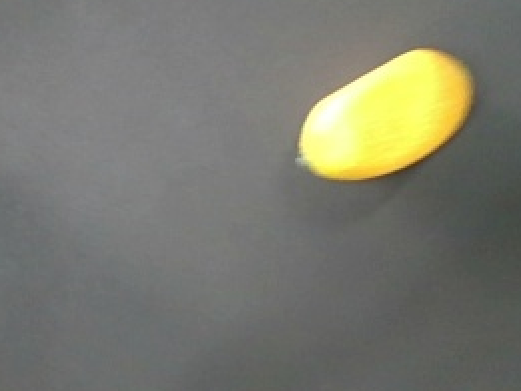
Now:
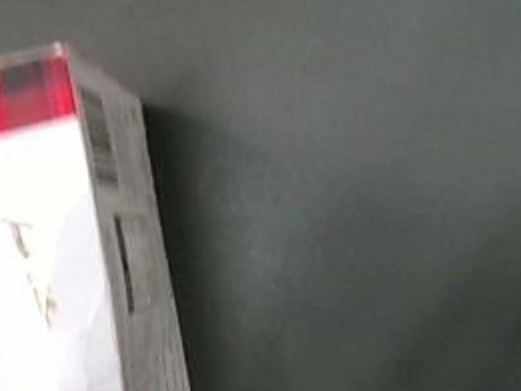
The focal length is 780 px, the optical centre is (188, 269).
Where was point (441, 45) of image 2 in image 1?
[98, 134]
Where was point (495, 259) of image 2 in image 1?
[104, 270]
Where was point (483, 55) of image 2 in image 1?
[121, 147]
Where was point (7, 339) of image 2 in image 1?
out of view
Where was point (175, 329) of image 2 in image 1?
out of view
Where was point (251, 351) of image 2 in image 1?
out of view
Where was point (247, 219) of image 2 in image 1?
out of view
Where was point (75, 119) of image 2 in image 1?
out of view
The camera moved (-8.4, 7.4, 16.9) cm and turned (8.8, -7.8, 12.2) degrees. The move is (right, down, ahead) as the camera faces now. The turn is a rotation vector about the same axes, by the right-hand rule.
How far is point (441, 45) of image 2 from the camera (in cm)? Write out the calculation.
Same point in image 1: (98, 134)
Lens distortion: small
With the camera's turn undone = (98, 134) rotated by (-8.8, 7.8, -12.2) degrees = (191, 265)
Shift in x = 191 - 441 = -250 px
Pixels from centre = 191 - 188 = 3 px
Depth = (focal length · move right - pixels from centre · move ahead) / shift = (780 · (-8.4) - 3 · 16.9) / (-250) = (-6552 - 50.7) / (-250) = -6602.7 / (-250) = 26.4 cm
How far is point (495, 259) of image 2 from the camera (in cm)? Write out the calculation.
Same point in image 1: (104, 270)
Lens distortion: small
With the camera's turn undone = (104, 270) rotated by (-8.8, 7.8, -12.2) degrees = (224, 396)
Shift in x = 224 - 495 = -271 px
Pixels from centre = 224 - 188 = 36 px
Depth = (focal length · move right - pixels from centre · move ahead) / shift = (780 · (-8.4) - 36 · 16.9) / (-271) = (-6552 - 608.4) / (-271) = -7160.4 / (-271) = 26.4 cm
